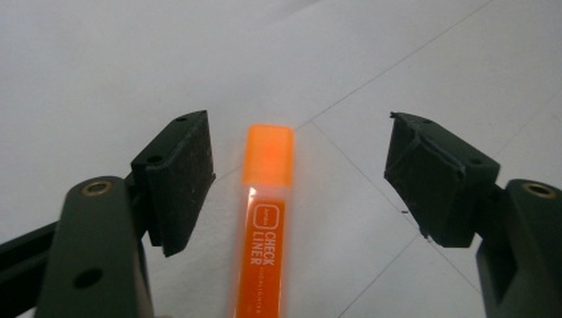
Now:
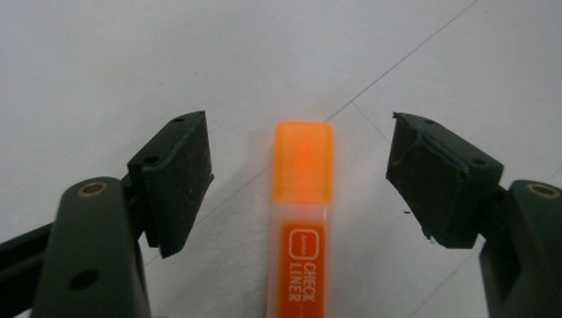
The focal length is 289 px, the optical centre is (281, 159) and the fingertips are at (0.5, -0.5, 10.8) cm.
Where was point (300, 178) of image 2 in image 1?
[265, 167]
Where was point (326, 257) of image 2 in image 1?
[285, 229]
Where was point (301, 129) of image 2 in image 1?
[268, 130]
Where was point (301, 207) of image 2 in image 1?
[265, 188]
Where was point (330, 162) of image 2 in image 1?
[291, 156]
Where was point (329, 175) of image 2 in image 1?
[290, 166]
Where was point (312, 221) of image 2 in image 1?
[274, 199]
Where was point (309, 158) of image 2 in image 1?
[273, 152]
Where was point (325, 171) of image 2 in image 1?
[286, 162]
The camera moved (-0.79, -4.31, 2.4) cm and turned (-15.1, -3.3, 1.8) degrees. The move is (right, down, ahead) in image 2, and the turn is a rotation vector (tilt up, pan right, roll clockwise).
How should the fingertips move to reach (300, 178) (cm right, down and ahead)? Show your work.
Same point in image 1: (265, 167)
Lens distortion: small
With the camera's turn undone = (265, 167) rotated by (15.1, 3.3, -1.8) degrees = (281, 90)
Disparity in y = 90 - 178 = -88 px
Pixels from centre = 90 - 159 = -69 px
Depth = (focal length · move down - pixels from centre · move ahead) / disparity = (289 · (-4.31) - (-69) · 2.4) / (-88) = (-1245.59 - (-165.6)) / (-88) = -1079.99 / (-88) = 12.3 cm
Right of the camera = (x - centre x) · depth / focal length = (300 - 281) · 12.3 / 289 = 0.8 cm
Down from the camera = (y - centre y) · depth / focal length = (178 - 159) · 12.3 / 289 = 0.8 cm
From the fingertips = (right, down, depth) - fingertips = (0.8, 0.8, 12.3) - (0.5, -0.5, 10.8) = (0.3, 1.3, 1.5) cm
Between the fingers? maybe
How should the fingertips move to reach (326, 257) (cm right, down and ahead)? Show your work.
Same point in image 1: (285, 229)
Lens distortion: small
With the camera's turn undone = (285, 229) rotated by (15.1, 3.3, -1.8) degrees = (302, 151)
Disparity in y = 151 - 257 = -106 px
Pixels from centre = 151 - 159 = -8 px
Depth = (focal length · move down - pixels from centre · move ahead) / disparity = (289 · (-4.31) - (-8) · 2.4) / (-106) = (-1245.59 - (-19.2)) / (-106) = -1226.39 / (-106) = 11.6 cm
Right of the camera = (x - centre x) · depth / focal length = (326 - 281) · 11.6 / 289 = 1.8 cm
Down from the camera = (y - centre y) · depth / focal length = (257 - 159) · 11.6 / 289 = 3.9 cm
From the fingertips = (right, down, depth) - fingertips = (1.8, 3.9, 11.6) - (0.5, -0.5, 10.8) = (1.3, 4.4, 0.8) cm
Between the fingers? no
